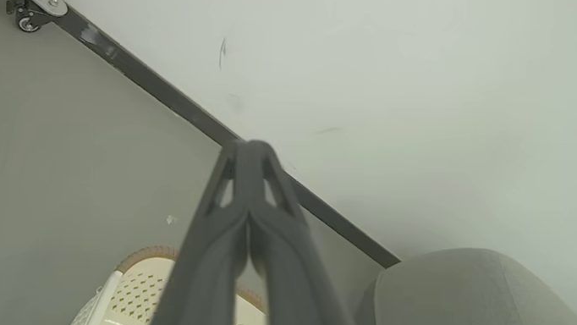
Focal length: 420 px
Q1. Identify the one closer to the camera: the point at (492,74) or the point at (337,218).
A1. the point at (492,74)

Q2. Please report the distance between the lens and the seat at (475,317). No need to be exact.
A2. 0.63 meters

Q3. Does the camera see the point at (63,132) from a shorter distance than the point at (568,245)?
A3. yes

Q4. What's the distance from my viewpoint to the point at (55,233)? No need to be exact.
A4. 0.52 meters

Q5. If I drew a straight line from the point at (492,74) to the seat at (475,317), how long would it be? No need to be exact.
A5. 0.37 meters

